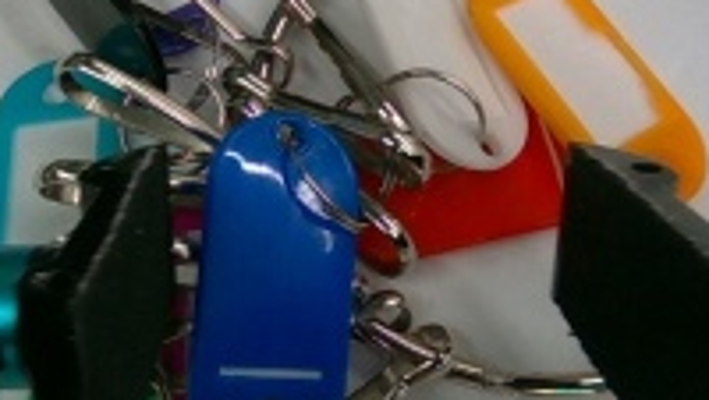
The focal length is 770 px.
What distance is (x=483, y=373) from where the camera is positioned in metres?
0.116

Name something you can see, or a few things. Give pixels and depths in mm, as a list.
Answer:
- blue tag [271, 288]: 98 mm

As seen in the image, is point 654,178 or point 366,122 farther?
point 366,122

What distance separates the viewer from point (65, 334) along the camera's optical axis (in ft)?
0.208

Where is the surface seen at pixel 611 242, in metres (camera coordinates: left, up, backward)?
(-0.026, -0.004, -0.083)

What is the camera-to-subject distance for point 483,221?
4.73 inches

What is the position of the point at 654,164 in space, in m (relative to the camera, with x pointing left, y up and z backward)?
(-0.032, 0.004, -0.086)

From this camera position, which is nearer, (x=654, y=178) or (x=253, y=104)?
(x=654, y=178)

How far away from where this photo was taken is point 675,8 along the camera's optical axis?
0.132m

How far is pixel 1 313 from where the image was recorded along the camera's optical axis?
6.7 centimetres

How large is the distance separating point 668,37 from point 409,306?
62mm

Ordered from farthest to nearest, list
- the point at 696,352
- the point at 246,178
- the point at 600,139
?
the point at 600,139, the point at 246,178, the point at 696,352

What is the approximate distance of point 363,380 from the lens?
11.7cm

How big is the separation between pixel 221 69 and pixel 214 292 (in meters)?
0.040

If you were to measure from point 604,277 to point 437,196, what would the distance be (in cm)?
3.9

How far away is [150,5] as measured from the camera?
134 mm

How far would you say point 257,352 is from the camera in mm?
99

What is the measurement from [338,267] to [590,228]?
1.22 inches
